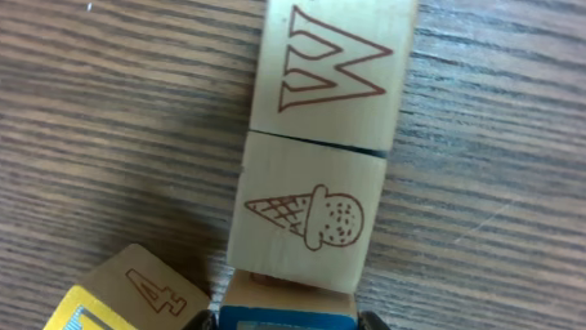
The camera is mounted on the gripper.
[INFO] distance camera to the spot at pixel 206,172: 120 millimeters.
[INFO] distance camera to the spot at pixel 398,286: 119 millimeters.
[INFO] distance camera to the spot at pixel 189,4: 114 millimeters.
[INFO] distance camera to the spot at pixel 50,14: 118 millimeters.
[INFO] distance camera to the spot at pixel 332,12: 82 millimeters.
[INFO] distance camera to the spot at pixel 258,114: 86 millimeters.
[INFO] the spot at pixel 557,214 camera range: 112 millimeters.
